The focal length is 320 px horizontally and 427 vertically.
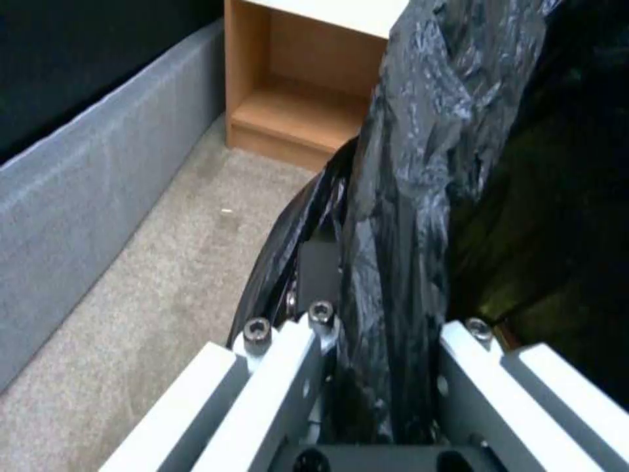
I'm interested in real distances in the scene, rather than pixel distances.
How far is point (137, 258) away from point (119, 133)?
163mm

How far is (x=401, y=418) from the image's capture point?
86 millimetres

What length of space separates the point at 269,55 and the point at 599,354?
3.272 feet

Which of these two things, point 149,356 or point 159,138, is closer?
point 149,356

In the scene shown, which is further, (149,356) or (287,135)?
(287,135)

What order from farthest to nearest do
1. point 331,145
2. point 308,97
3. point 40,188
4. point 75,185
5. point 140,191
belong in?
point 308,97 → point 331,145 → point 140,191 → point 75,185 → point 40,188

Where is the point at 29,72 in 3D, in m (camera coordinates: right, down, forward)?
(-0.342, -0.147, 0.382)

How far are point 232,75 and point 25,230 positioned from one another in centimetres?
49.0

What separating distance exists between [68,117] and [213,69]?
0.430 meters

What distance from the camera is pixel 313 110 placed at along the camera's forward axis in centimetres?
89.4

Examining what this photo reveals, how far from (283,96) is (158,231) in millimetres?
474

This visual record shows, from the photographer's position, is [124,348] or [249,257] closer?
[124,348]

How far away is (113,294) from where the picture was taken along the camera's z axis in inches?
20.05

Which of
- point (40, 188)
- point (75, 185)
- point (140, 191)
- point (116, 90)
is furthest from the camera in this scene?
point (140, 191)

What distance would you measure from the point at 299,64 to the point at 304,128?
0.275 metres

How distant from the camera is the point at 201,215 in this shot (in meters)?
0.662

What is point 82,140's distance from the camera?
0.447m

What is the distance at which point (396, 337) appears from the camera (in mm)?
87

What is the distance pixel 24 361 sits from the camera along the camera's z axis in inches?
16.20

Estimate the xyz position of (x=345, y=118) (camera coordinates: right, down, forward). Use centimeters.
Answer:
(9.0, -24.3, 89.0)

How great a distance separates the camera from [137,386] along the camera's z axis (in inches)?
16.93

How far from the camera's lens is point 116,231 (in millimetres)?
539

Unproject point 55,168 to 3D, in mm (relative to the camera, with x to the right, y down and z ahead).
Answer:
(-332, -64, 407)
